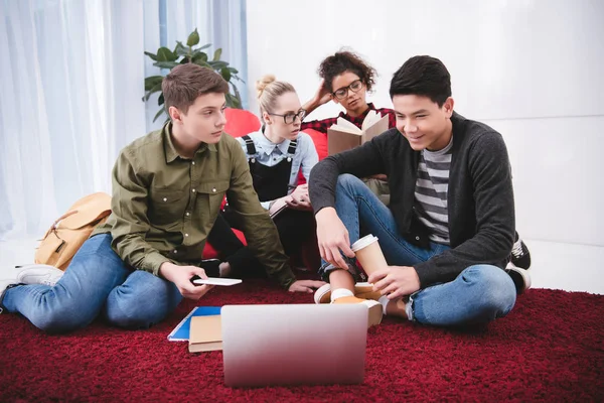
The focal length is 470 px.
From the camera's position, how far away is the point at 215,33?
3.69 metres

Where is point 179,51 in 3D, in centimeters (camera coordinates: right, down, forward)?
(-80, -98, 309)

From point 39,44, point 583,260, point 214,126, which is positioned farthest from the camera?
point 39,44

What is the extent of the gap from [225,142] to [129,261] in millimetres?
468

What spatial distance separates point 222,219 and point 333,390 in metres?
1.10

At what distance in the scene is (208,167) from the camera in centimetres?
143

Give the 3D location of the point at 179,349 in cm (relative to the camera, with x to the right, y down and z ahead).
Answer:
(-28, 34, 108)

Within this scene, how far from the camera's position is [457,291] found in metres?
1.10

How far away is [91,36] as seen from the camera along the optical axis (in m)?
2.84

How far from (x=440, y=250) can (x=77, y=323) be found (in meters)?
0.98

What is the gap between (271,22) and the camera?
3631mm

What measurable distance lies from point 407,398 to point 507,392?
196 millimetres

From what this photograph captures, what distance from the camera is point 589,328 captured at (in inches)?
48.8

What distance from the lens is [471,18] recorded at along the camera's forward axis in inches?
107

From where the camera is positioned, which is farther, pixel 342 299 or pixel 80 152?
pixel 80 152

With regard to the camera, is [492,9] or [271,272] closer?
[271,272]

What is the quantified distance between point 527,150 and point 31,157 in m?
2.75

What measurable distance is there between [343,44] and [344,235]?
234cm

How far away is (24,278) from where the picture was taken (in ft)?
4.41

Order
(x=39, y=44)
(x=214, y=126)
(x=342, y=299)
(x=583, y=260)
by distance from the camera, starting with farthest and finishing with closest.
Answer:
(x=39, y=44) > (x=583, y=260) > (x=214, y=126) > (x=342, y=299)

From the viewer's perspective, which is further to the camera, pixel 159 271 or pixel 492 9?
pixel 492 9

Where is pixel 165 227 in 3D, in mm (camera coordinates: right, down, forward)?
(-404, 76, 1397)

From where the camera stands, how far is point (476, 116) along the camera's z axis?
280 cm
